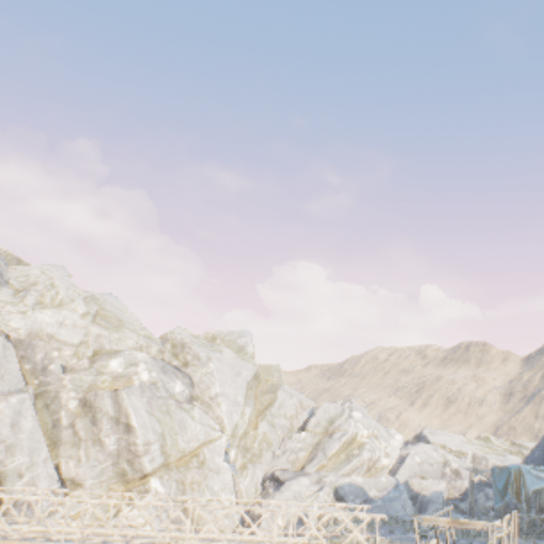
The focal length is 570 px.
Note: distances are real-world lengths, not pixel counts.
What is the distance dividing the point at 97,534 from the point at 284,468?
18.5 meters

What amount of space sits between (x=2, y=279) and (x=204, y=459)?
53.6ft

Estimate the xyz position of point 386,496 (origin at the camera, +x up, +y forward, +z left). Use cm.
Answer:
(-1329, 3341, -697)

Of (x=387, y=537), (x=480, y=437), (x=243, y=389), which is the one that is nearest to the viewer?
(x=387, y=537)

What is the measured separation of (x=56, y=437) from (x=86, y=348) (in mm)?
6013

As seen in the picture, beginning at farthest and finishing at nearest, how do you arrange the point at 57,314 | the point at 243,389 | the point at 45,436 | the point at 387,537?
the point at 243,389 > the point at 57,314 > the point at 45,436 > the point at 387,537

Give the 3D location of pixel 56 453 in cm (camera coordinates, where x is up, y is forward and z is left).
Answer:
(-981, 3314, 1126)

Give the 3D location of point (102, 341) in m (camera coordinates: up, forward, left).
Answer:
(-4.45, 38.74, 10.44)

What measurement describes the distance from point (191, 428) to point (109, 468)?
203 inches

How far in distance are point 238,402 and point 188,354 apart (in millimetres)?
5145

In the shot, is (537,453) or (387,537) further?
(537,453)

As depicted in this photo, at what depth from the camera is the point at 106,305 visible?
1720 inches

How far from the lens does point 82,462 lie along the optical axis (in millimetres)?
33386

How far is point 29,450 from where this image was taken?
103 feet

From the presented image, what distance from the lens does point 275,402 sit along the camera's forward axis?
140ft

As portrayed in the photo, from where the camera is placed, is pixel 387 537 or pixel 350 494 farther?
pixel 350 494

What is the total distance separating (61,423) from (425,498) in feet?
72.8

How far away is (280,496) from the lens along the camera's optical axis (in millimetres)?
34113

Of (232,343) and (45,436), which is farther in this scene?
(232,343)

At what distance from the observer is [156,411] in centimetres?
3632

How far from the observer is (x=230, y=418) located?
3831 cm

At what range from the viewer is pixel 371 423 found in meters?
40.6

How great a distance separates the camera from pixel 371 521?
28.8 meters
